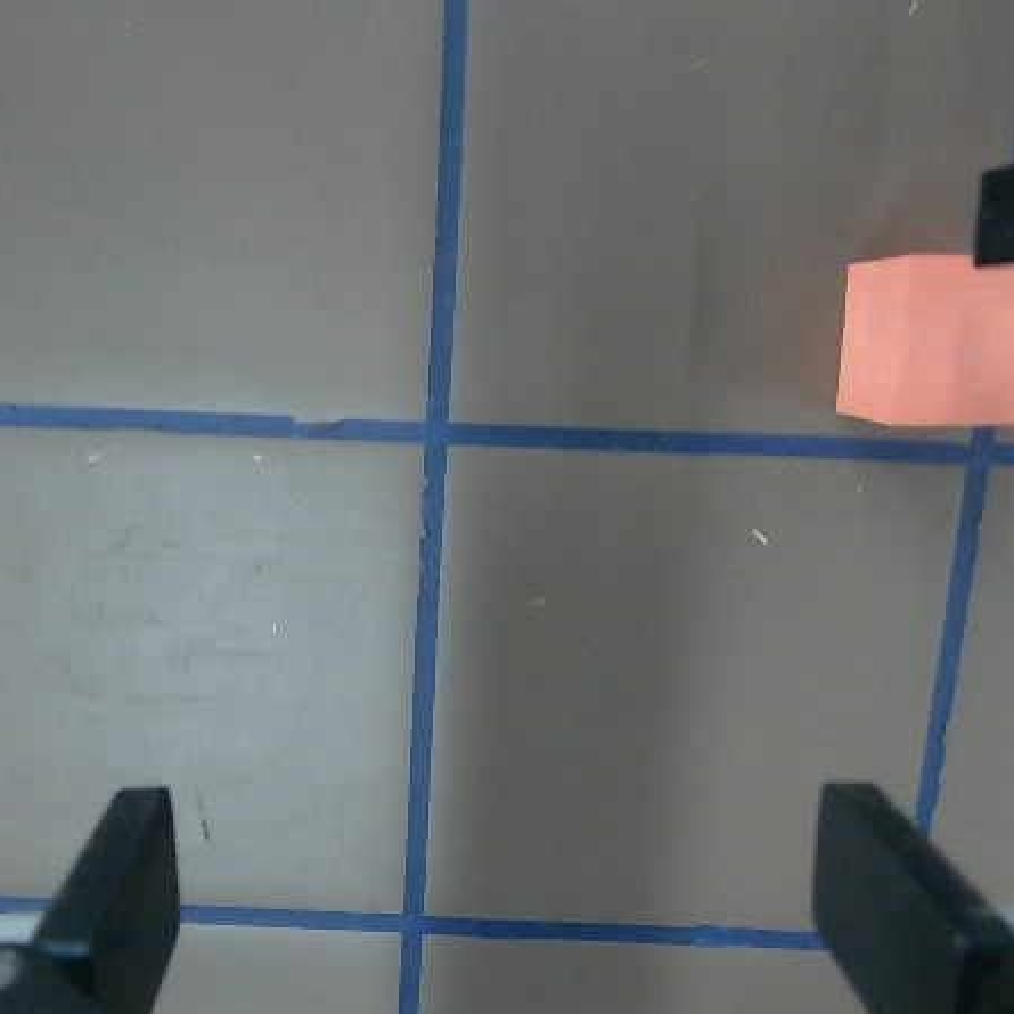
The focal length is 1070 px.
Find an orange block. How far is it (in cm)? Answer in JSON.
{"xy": [949, 340], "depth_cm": 40.8}
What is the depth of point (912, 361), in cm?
40.9
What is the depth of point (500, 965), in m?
0.528
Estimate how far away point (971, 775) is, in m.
0.502
